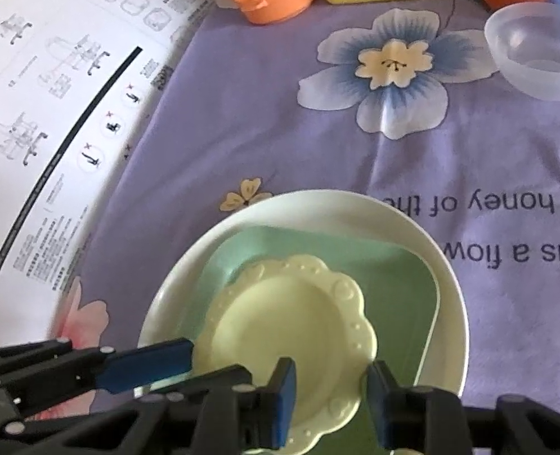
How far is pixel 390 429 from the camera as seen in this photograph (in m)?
0.090

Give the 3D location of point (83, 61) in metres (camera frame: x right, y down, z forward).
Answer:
(-0.248, -0.210, 0.452)

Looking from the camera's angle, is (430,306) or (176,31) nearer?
(430,306)

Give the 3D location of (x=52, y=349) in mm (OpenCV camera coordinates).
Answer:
(-117, 58, 183)

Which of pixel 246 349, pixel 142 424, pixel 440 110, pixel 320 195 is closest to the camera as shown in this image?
pixel 142 424

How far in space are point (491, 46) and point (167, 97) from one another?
33.0cm

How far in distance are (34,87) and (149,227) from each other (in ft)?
0.862

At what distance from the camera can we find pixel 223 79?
1.324 ft

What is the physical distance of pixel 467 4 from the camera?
1.070 feet

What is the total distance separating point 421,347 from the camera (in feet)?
0.570

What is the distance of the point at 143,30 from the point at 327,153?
1.256 feet

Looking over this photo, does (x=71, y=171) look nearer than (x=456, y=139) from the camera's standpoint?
No

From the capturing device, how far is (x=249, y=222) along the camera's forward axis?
0.864ft

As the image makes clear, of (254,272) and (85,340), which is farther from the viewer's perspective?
(85,340)

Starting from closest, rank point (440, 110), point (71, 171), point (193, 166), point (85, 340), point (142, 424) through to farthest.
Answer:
point (142, 424) < point (440, 110) < point (85, 340) < point (193, 166) < point (71, 171)

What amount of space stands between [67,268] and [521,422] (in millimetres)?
418

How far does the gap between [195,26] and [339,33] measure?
0.292 meters

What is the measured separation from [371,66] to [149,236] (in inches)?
8.96

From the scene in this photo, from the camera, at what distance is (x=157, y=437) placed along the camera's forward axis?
0.076 meters

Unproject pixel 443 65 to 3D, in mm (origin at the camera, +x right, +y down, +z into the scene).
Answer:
(124, -130, 294)

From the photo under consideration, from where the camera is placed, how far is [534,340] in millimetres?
169

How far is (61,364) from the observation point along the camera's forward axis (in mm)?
164

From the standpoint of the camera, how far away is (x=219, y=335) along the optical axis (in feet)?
0.608
